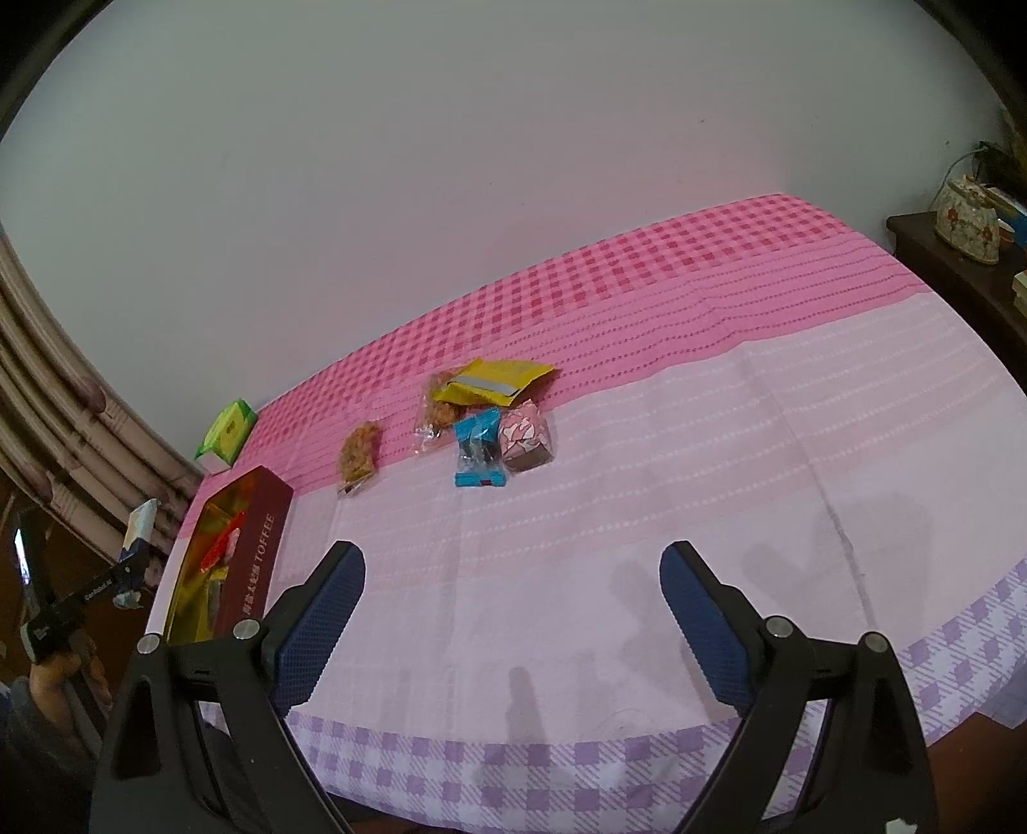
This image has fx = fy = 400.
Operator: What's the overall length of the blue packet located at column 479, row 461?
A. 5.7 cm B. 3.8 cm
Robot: A.
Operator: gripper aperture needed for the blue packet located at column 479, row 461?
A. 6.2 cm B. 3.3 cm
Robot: B.
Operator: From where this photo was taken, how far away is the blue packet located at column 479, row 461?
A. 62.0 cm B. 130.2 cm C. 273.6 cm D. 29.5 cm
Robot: D.
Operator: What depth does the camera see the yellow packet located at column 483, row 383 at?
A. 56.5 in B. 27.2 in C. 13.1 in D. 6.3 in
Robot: C.
